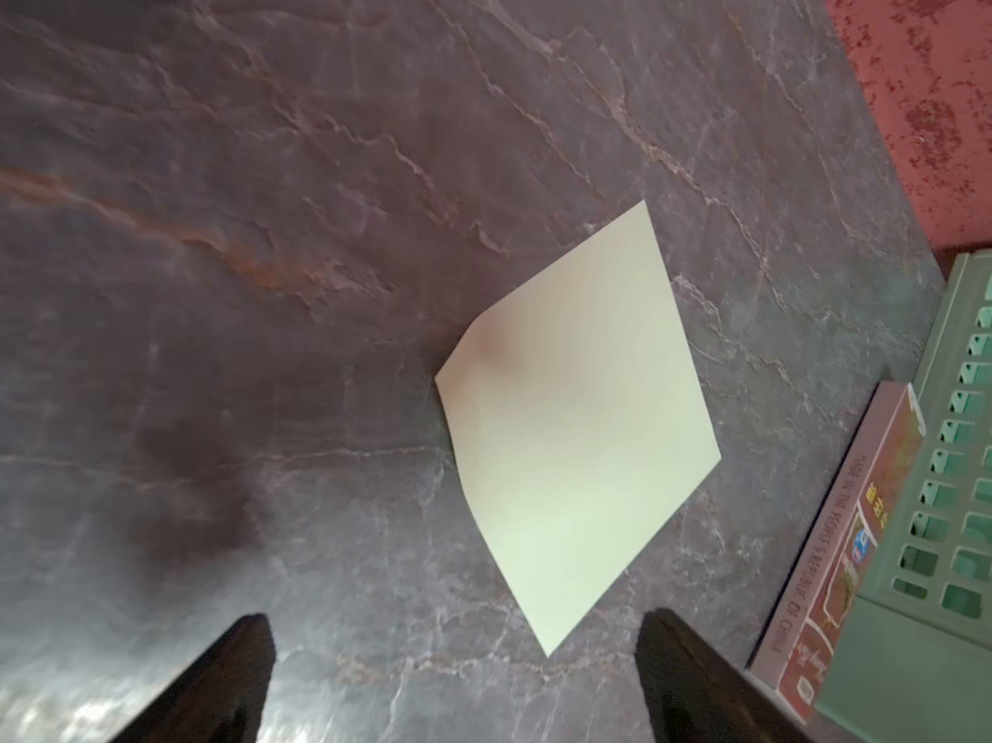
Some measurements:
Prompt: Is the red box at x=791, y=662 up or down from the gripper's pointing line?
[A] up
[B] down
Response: [B]

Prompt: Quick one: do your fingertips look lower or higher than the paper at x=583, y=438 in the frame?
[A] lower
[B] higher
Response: [A]

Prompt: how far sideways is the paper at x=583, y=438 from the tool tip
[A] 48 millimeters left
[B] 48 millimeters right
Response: [B]

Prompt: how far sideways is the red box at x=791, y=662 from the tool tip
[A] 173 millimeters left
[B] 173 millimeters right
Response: [B]

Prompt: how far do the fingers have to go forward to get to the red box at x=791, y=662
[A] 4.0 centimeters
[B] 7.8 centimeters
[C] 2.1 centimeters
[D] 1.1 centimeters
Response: [B]

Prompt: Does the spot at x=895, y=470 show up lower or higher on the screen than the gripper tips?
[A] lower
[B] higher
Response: [B]

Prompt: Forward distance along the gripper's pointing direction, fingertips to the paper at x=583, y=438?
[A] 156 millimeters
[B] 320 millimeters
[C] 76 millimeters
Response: [C]

